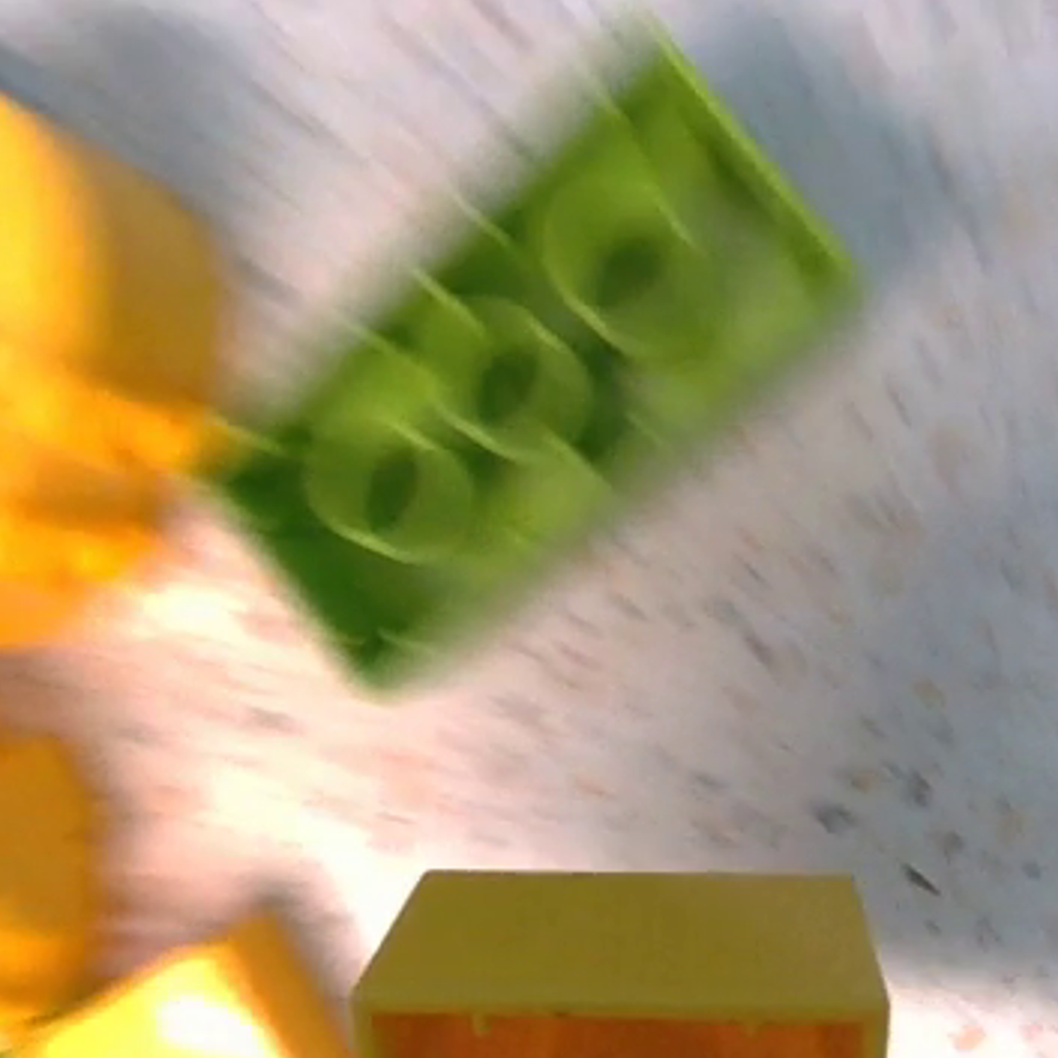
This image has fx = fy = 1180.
Question: How about the separate green lego located at column 654, row 277, does it exceed 5.7 centimeters across? Yes or no?
Answer: No

Question: Need to know how long the separate green lego located at column 654, row 277 is before moving on. Give it in cm.
Answer: 6.2 centimeters

Question: How far from the camera would you say the separate green lego located at column 654, row 277 is (cm)?
Answer: 11.2 centimeters

